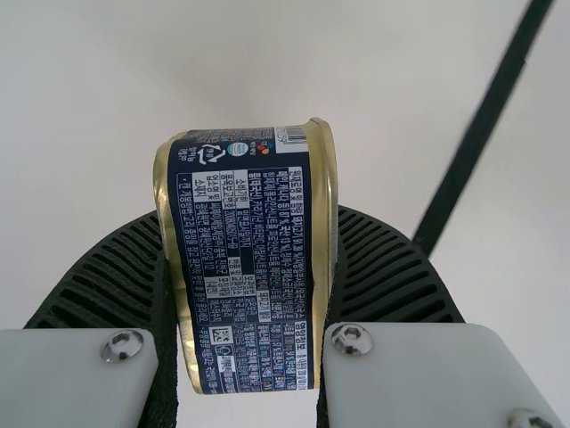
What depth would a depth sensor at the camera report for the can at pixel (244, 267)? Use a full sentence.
Judging by eye, the can at pixel (244, 267) is 9.5 cm from the camera.
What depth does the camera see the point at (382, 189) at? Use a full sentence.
The range from the camera to the point at (382, 189) is 27.3 cm.
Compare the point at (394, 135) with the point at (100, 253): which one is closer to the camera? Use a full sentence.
In this photo, of the point at (394, 135) and the point at (100, 253), the one closer to the camera is the point at (100, 253).
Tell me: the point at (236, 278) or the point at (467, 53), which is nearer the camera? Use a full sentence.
From the camera's viewpoint, the closer of the point at (236, 278) and the point at (467, 53) is the point at (236, 278).
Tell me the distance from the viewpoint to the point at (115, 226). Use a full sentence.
From the viewpoint of this photo, the point at (115, 226) is 26.7 cm away.
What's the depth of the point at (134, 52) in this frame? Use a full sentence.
The point at (134, 52) has a depth from the camera of 26.9 cm.
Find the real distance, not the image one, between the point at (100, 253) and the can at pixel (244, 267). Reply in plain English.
Straight-line distance, the point at (100, 253) to the can at pixel (244, 267): 3.8 cm.
